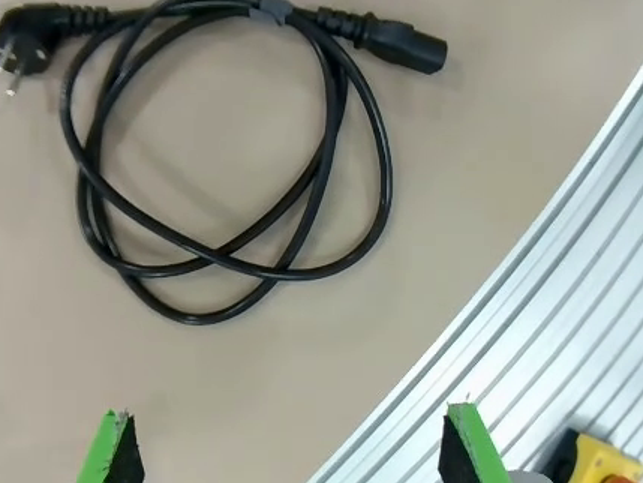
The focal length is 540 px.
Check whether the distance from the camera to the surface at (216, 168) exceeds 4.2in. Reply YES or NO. YES
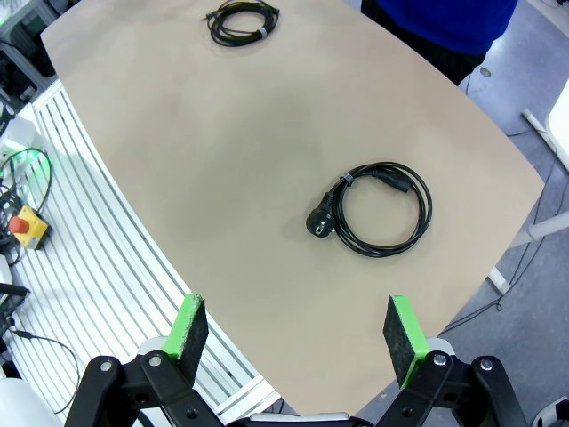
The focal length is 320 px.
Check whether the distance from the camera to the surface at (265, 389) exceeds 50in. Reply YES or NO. NO
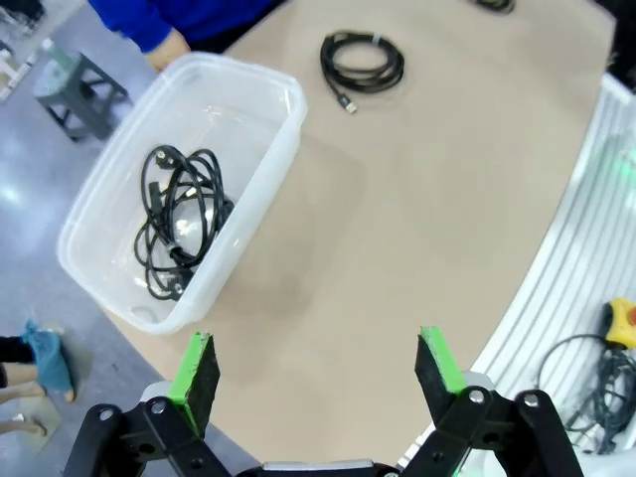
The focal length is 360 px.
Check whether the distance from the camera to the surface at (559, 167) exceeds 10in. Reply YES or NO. YES
